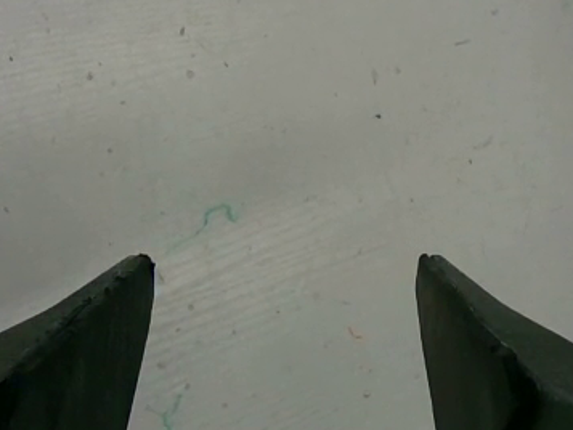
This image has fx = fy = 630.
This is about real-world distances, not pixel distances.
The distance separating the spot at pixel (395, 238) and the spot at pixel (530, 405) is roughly 25.0 cm.
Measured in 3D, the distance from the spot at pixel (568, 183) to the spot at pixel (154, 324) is 26.4 cm.
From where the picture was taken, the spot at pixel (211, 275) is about 28.2 cm away.
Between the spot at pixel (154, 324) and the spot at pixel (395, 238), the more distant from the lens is the spot at pixel (395, 238).
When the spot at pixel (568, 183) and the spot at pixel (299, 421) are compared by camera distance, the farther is the spot at pixel (568, 183).
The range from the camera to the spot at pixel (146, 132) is 26.6 cm.
